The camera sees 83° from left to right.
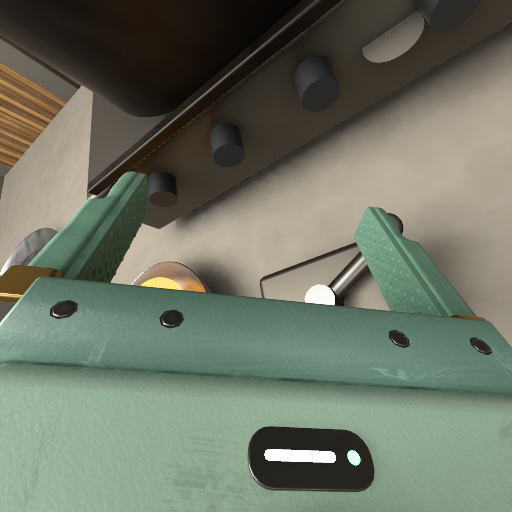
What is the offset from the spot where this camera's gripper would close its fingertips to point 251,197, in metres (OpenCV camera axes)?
(-0.008, -0.066, 0.300)

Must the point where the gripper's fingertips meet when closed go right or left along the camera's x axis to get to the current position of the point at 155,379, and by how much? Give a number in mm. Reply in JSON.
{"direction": "left", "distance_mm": 19}

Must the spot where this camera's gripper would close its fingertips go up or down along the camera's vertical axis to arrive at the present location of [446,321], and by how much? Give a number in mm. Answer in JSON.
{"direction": "down", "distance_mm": 42}

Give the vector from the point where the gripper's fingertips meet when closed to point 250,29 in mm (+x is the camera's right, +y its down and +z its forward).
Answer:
(-6, -168, 97)

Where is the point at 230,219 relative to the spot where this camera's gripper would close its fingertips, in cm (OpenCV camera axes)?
(-4.2, -3.3, 31.4)

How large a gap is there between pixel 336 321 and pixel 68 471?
0.05 meters

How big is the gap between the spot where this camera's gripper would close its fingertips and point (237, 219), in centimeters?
30.9

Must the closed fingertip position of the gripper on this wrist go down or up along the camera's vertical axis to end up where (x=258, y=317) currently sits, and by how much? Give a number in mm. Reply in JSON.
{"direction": "down", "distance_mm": 39}

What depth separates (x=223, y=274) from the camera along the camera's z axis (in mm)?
447

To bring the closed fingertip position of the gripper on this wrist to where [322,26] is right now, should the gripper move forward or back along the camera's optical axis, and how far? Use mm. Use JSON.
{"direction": "forward", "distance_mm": 95}

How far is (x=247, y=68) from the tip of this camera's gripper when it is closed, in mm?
177

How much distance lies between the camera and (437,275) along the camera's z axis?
0.363 feet

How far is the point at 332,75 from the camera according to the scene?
25.5cm

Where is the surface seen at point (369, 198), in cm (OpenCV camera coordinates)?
(13.5, -6.8, 34.4)

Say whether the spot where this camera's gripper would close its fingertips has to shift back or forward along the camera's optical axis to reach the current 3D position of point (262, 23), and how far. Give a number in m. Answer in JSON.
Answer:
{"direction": "forward", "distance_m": 0.096}

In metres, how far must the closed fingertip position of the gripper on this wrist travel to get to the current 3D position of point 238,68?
0.18

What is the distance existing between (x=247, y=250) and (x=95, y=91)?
26.9 cm

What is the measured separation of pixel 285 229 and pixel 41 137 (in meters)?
1.24

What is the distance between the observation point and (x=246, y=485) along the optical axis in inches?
1.55

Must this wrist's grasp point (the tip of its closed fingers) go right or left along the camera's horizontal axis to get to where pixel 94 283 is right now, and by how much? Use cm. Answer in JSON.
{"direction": "left", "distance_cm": 3.7}
